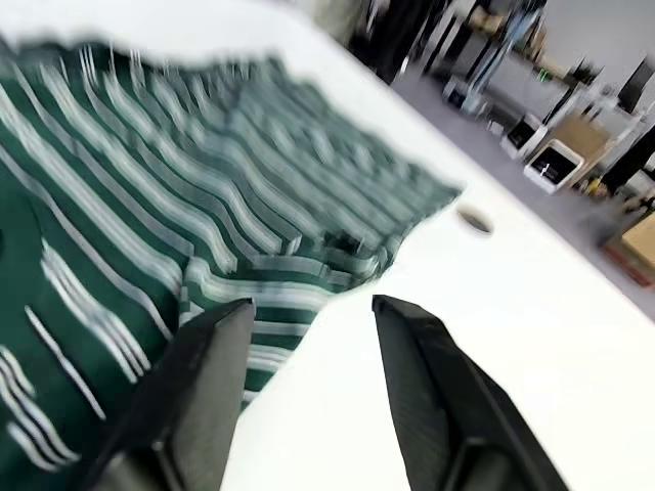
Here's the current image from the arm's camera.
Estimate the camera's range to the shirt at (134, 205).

About 20.5 centimeters

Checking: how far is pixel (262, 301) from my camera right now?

About 18.8 centimeters

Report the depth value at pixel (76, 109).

About 24.1 centimeters

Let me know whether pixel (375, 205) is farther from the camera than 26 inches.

No

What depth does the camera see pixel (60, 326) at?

About 14.6 centimeters

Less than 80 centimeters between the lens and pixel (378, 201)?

Yes

